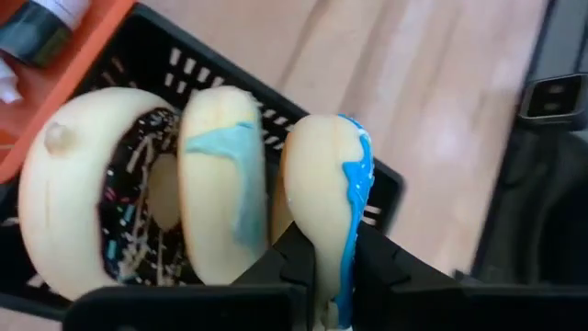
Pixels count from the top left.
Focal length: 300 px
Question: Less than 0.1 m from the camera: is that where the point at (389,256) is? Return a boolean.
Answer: True

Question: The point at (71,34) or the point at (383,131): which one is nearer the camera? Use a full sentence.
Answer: Weighing the point at (71,34) against the point at (383,131) for camera distance, the nearer is the point at (71,34).

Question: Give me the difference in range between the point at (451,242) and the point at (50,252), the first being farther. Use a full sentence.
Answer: Subtracting the depth of the point at (50,252) from that of the point at (451,242) gives 0.170 m.

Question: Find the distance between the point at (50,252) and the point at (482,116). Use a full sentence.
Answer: The segment joining the point at (50,252) and the point at (482,116) has a length of 0.323 m.

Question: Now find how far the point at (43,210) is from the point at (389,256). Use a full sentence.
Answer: Going straight from the point at (389,256) to the point at (43,210) covers 0.100 m.

